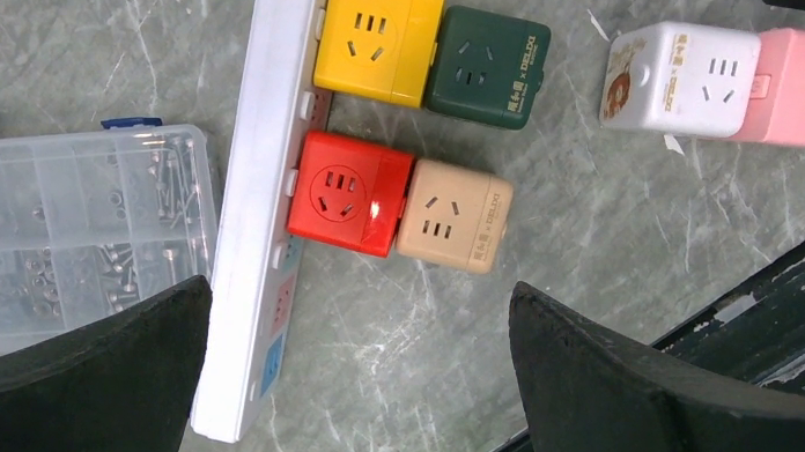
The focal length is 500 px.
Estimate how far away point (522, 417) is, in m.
0.372
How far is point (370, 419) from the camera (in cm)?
37.4
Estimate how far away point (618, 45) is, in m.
0.305
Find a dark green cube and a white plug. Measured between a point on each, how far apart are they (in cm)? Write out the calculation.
Dark green cube: at (492, 45), depth: about 26.3 cm
White plug: at (682, 65), depth: about 26.3 cm
Gap in the image plane: about 10.2 cm
Depth gap = 26.3 - 26.3 = 0.0 cm
Total distance = sqrt(gap in the image plane^2 + depth gap^2) = sqrt(10.2^2 + 0.0^2) = 10.2 cm
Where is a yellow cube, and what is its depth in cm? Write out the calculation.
Location: (376, 51)
Edge pixels: (324, 27), (434, 51)
Span in the image = sqrt((434 - 324)^2 + (51 - 27)^2) = 113 px
True span: about 5.8 cm
Distance = focal length * true span / span in the image = 500 * 5.8 / 113 = 25.7 cm
